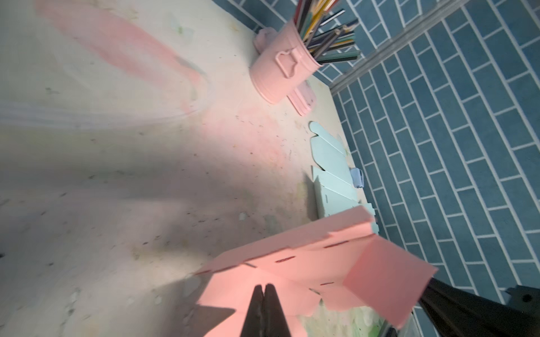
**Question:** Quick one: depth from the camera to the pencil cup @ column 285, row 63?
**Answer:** Somewhere near 0.341 meters.

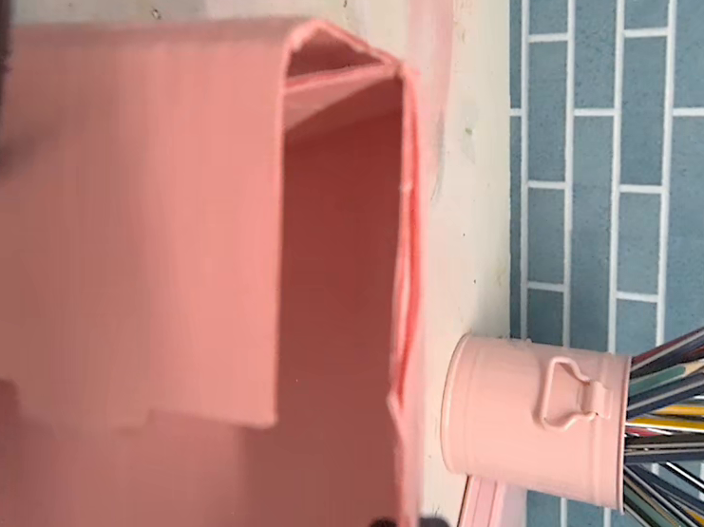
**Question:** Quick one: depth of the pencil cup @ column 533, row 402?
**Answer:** Somewhere near 0.411 meters.

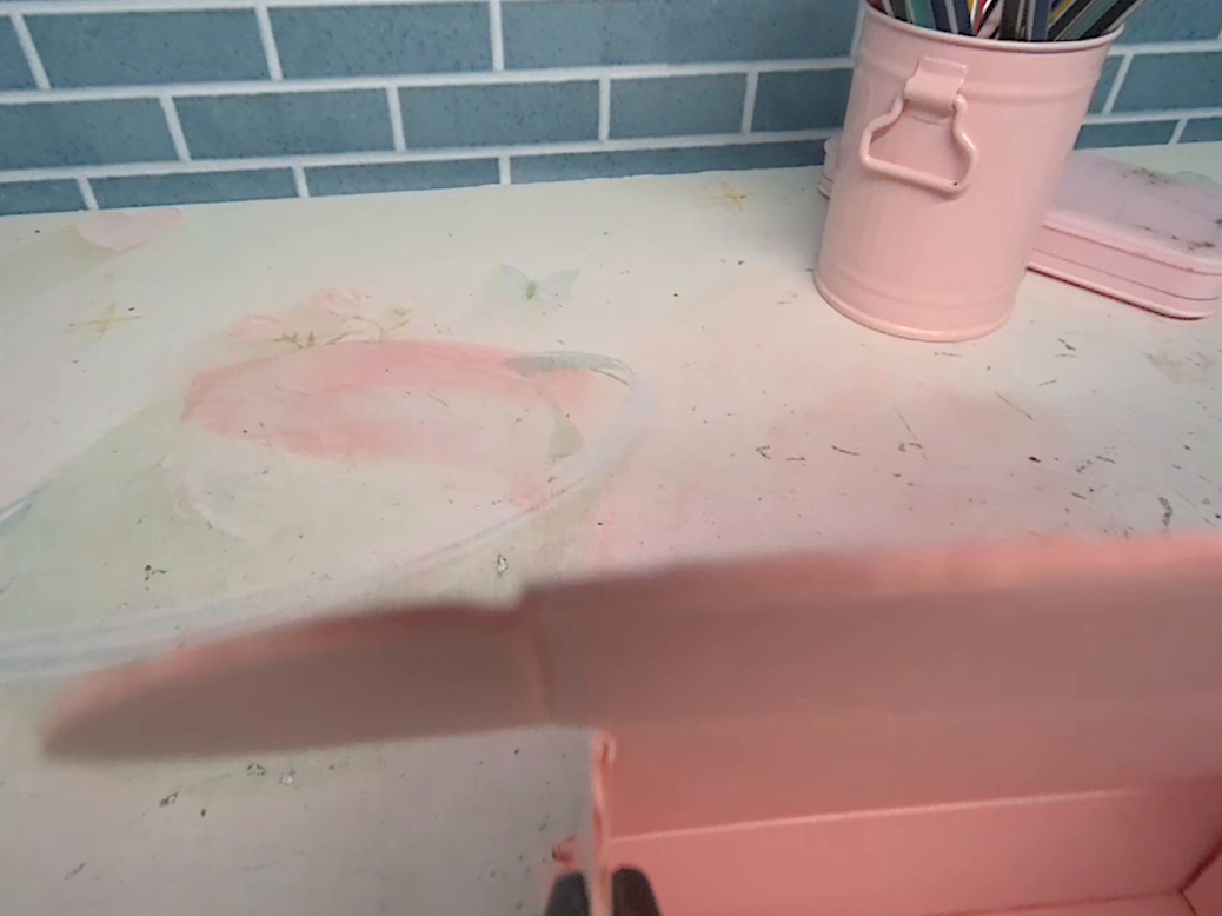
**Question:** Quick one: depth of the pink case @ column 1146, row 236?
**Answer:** Somewhere near 0.365 meters.

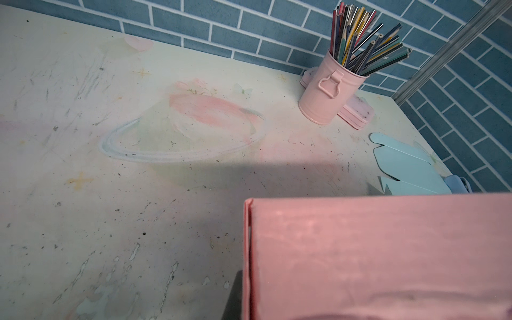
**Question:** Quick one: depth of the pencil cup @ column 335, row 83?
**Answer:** Somewhere near 0.352 meters.

